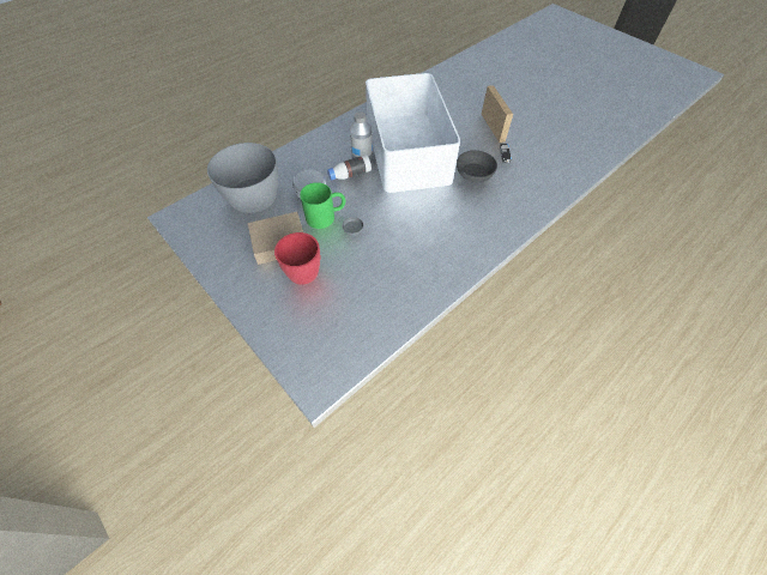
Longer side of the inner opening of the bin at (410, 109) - 30.6 centimeters
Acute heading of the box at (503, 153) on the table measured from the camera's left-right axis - 88°
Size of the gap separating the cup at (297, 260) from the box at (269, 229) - 1.0 centimeters
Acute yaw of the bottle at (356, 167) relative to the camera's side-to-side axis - 25°
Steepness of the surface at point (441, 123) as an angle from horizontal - 90°
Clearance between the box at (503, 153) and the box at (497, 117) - 2.1 centimeters
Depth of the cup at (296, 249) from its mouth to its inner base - 7.8 centimeters
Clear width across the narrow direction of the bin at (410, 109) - 18.1 centimeters
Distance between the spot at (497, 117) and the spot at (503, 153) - 11.2 centimeters
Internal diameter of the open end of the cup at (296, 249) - 8.7 centimeters
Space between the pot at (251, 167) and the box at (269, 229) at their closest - 5.3 centimeters
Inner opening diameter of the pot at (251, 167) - 16.0 centimeters
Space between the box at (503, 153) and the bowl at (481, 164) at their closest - 4.5 centimeters
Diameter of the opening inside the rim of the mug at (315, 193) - 7.0 centimeters
